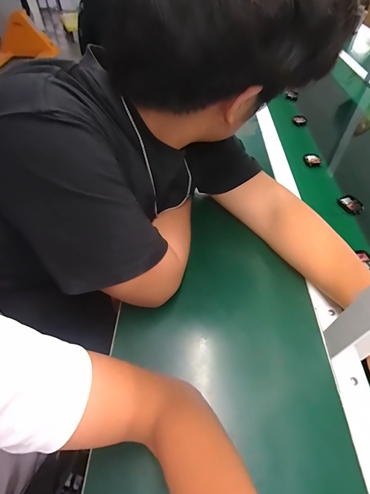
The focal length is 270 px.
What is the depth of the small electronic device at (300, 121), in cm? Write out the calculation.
Endpoints: (291, 120), (307, 120)
Actual span: about 4.6 cm
Span in the image = 307 - 291 = 16 px
Depth = focal length * actual span / span in the image = 270 * 4.6 / 16 = 77.6 cm
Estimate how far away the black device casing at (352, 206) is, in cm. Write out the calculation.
Endpoints: (340, 197), (360, 213)
Actual span: about 5.4 cm
Span in the image = sqrt((360 - 340)^2 + (213 - 197)^2) = 26 px
Depth = focal length * actual span / span in the image = 270 * 5.4 / 26 = 56.1 cm
